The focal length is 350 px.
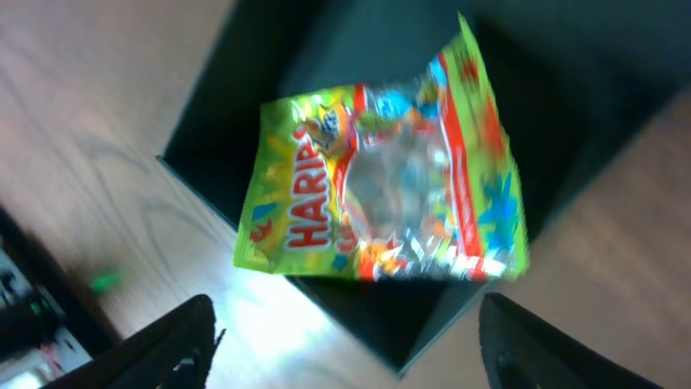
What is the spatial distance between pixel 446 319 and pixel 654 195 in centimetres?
14.2

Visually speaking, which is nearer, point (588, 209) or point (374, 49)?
point (588, 209)

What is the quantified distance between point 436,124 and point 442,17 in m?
0.08

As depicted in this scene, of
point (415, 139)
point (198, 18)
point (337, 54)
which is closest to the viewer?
point (415, 139)

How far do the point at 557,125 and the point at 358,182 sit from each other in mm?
125

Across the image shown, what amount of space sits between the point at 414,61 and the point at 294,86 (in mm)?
92

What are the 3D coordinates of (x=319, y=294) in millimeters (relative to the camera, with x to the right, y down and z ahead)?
(-13, 57, 196)

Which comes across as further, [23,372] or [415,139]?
[23,372]

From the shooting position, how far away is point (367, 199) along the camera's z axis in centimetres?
20.5

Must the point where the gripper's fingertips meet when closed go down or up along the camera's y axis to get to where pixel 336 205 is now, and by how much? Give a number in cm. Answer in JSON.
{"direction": "up", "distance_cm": 2.7}

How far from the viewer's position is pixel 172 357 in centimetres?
7.3

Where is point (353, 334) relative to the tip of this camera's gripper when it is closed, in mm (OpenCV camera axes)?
(6, 40, 91)

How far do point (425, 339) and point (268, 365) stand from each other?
192 mm

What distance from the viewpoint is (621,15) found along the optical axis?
192 mm

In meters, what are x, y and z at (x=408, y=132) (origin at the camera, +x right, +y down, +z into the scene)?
(0.039, -0.036, 0.207)

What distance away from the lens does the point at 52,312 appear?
383 millimetres

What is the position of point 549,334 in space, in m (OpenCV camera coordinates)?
(0.043, 0.029, 0.072)

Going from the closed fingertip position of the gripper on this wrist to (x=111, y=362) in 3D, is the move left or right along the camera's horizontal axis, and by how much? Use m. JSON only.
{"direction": "left", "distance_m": 0.040}

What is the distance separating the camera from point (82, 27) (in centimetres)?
33.9

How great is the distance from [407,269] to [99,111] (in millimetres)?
343

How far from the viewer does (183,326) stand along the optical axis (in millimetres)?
77

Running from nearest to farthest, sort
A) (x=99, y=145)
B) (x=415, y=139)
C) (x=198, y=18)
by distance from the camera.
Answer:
1. (x=415, y=139)
2. (x=198, y=18)
3. (x=99, y=145)

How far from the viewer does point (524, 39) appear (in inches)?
8.26

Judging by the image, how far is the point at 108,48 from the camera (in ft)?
1.09

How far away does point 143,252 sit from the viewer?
35.7cm

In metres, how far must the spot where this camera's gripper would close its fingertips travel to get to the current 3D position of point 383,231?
0.11

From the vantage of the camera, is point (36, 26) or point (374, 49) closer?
point (374, 49)
